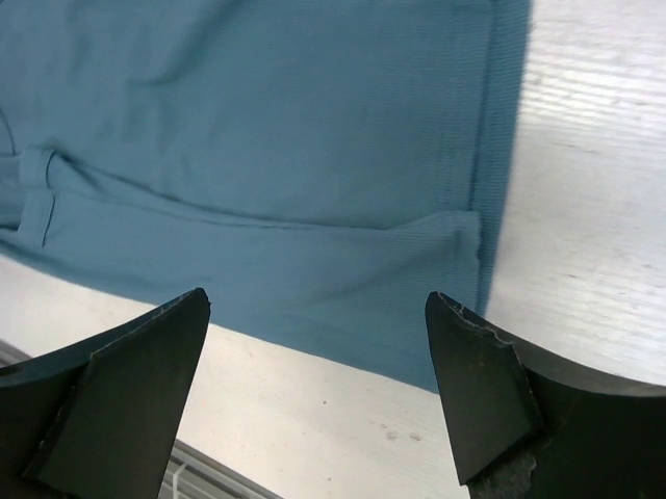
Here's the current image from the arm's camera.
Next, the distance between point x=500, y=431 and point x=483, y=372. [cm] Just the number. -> 1.3
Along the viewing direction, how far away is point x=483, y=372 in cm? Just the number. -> 9.4
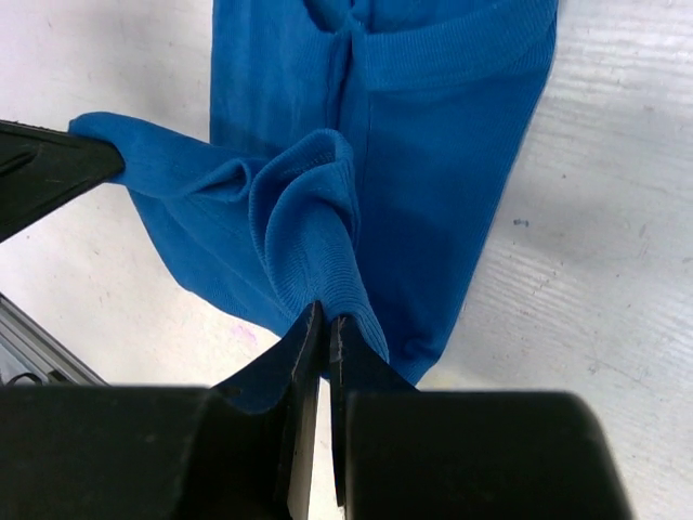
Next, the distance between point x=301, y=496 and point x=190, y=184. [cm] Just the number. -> 15.8
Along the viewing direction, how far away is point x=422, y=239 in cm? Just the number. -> 22.1
